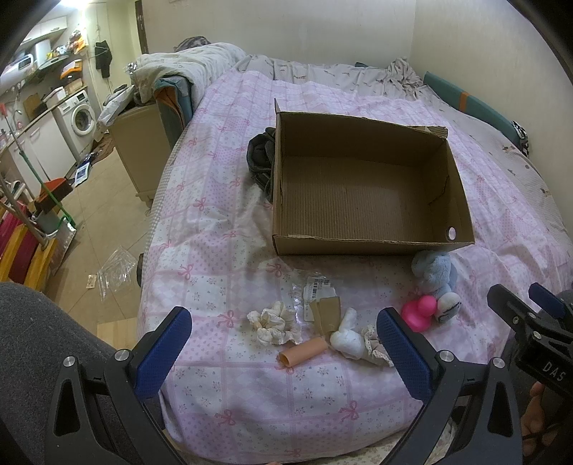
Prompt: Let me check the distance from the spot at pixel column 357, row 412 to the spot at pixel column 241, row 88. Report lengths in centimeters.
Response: 88.0

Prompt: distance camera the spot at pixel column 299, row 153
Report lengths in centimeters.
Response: 35.4

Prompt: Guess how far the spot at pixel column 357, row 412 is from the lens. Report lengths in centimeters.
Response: 17.2

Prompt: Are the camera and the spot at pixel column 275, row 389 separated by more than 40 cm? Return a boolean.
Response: False

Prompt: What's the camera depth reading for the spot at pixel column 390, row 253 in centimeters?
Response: 27.7

